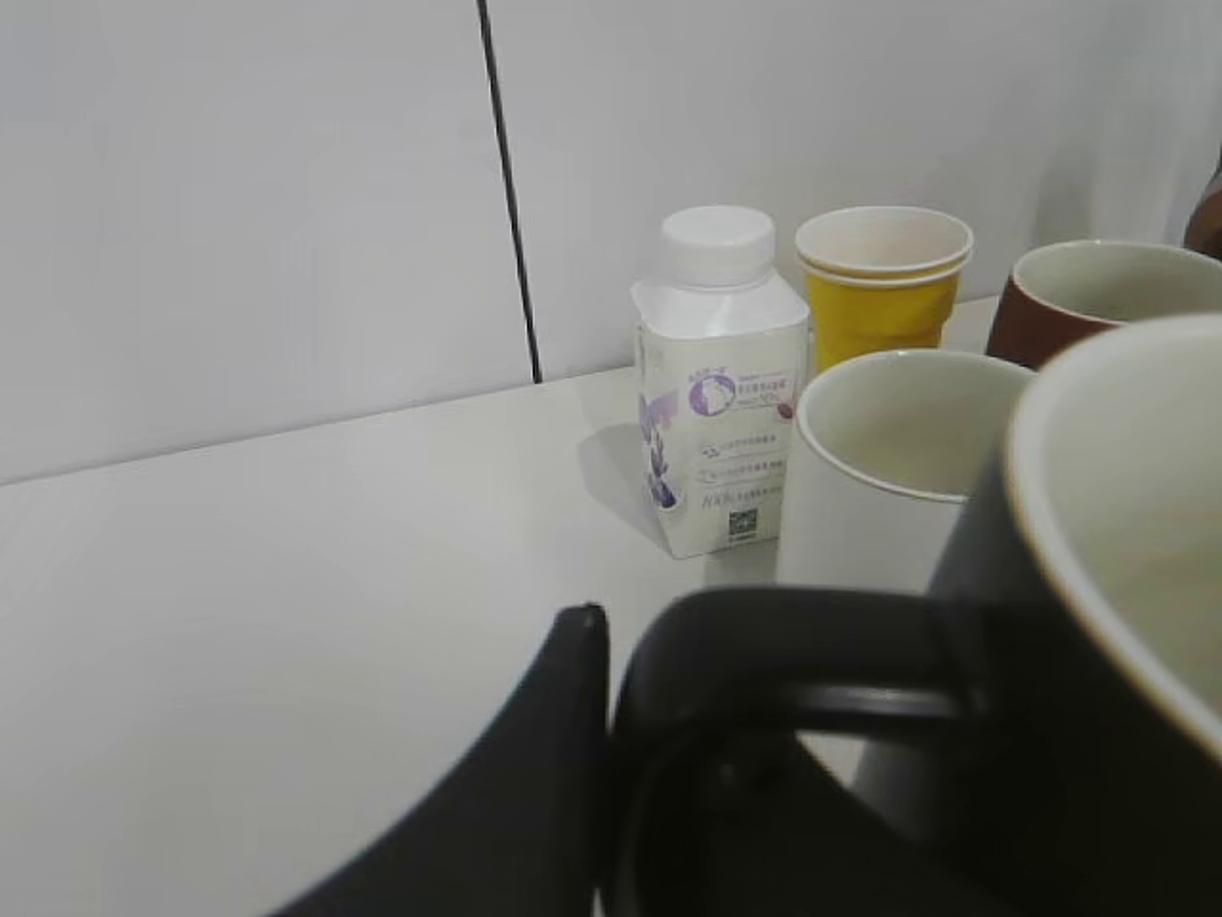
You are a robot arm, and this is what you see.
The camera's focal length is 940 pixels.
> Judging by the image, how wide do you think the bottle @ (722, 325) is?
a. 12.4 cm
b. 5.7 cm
b
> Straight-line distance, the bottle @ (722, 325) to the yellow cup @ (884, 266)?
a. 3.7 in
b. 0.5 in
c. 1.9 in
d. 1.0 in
a
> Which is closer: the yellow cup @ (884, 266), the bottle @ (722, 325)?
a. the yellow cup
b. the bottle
b
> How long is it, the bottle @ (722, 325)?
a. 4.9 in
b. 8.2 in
a
